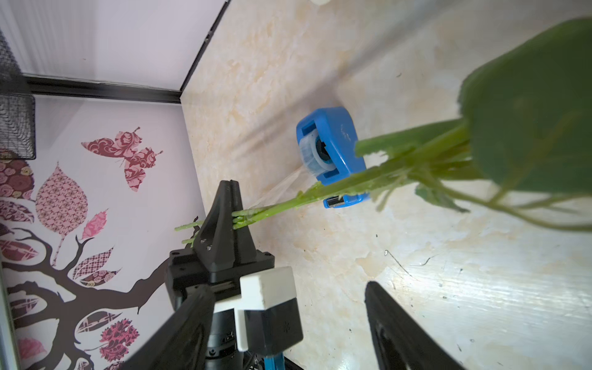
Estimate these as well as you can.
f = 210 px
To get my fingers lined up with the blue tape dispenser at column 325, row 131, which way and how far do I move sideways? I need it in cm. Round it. 4 cm to the right.
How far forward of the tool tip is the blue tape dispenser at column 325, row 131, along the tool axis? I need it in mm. 174 mm.
